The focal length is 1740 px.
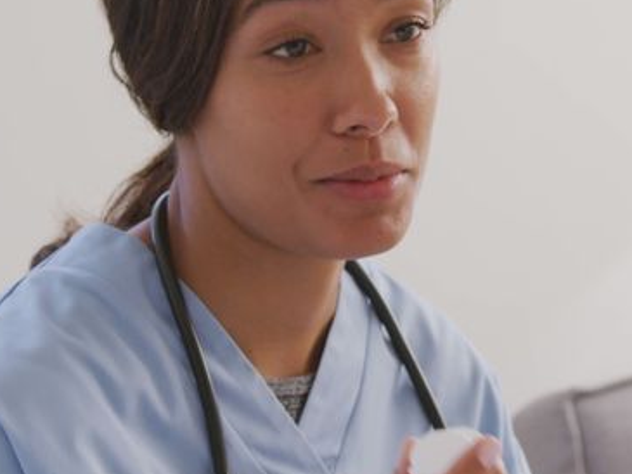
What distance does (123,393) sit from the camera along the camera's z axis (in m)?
1.22

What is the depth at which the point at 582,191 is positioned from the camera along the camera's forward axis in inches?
101

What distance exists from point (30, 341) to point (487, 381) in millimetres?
425

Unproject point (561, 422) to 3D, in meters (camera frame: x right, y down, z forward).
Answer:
(0.33, 0.25, 2.29)

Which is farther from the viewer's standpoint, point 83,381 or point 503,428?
point 503,428

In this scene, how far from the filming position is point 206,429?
1248 mm

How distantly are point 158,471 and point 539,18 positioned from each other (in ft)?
4.68

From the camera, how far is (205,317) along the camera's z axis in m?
1.29

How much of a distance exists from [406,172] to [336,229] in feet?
0.23

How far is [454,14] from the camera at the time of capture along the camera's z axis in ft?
7.95

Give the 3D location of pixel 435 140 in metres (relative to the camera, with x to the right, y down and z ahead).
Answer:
(0.17, -0.13, 2.43)

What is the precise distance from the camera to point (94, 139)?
7.10 ft

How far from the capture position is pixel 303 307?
53.0 inches

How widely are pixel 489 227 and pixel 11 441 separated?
1410 millimetres

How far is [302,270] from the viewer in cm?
133

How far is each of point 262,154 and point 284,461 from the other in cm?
23

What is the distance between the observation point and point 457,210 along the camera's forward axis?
8.03 feet

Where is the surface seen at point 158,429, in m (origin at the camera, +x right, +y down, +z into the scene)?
(-0.11, 0.13, 1.23)

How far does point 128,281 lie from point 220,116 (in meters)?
0.14
